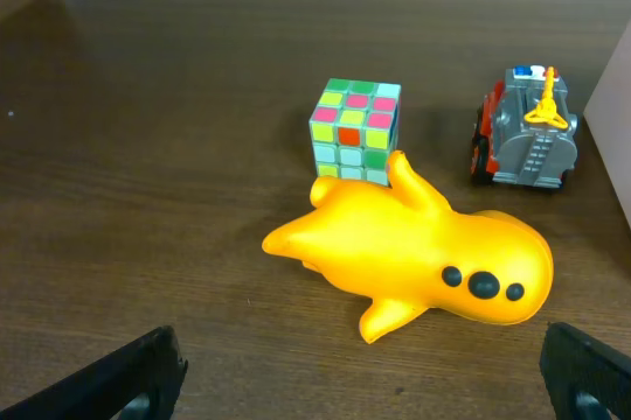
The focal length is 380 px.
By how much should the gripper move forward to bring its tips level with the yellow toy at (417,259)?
8.7 centimeters
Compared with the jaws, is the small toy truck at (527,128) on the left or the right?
right
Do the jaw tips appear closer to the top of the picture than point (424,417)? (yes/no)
yes
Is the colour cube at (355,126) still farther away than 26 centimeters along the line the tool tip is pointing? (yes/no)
no
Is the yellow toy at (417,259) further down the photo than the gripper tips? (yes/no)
no
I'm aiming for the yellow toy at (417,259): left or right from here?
right
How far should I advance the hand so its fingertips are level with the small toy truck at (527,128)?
15.5 centimeters
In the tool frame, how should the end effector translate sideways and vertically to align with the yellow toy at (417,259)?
2.6 centimeters right; 3.1 centimeters down
